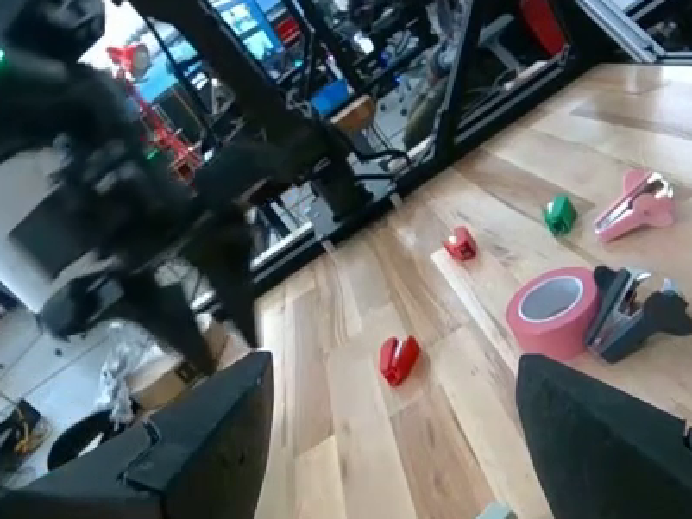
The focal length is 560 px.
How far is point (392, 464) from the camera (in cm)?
35.6
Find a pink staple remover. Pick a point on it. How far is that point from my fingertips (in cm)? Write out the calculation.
Where the fingertips would meet: at (402, 389), depth: about 11.0 cm
Pink staple remover: at (641, 209), depth: about 38.1 cm
Forward = object depth - fingertip depth = 38.1 - 11.0 = 27.1 cm
Right of the fingertips: about 18.9 cm
Down from the fingertips: about -7.6 cm
Straight-line distance = sqrt(forward^2 + right^2 + down^2) = sqrt(27.1^2 + 18.9^2 + (-7.6)^2) = 33.9 cm
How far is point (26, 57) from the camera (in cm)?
29.8
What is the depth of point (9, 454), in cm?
359.1
